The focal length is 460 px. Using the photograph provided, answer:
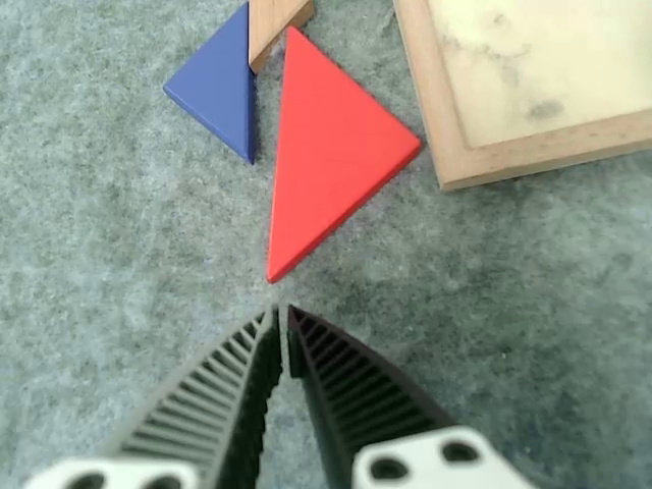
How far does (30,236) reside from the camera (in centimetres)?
17.7

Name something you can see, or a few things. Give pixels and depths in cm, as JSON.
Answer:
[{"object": "tan triangle", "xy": [272, 19], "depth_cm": 17.2}, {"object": "red triangle", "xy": [332, 152], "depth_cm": 15.4}, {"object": "blue triangle", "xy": [219, 84], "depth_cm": 16.9}]

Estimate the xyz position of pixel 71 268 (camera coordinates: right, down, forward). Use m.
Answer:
(-0.093, 0.008, 0.171)

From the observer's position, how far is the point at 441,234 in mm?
151

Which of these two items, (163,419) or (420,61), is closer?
(163,419)

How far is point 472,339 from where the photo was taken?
5.61 inches

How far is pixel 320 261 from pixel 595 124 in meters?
0.097

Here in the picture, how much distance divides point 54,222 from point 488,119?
0.163 metres

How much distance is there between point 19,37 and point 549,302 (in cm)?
23.9

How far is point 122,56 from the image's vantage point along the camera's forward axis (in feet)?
0.626

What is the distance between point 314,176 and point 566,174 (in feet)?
0.270

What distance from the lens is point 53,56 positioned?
7.73 inches

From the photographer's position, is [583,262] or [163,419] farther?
[583,262]

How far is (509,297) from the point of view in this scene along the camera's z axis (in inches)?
5.66

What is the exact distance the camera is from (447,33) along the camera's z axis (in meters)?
0.165

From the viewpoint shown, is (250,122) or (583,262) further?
(250,122)

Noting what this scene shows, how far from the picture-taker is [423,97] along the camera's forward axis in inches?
6.08

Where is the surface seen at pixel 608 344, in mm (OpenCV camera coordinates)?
(84, 29, 137)
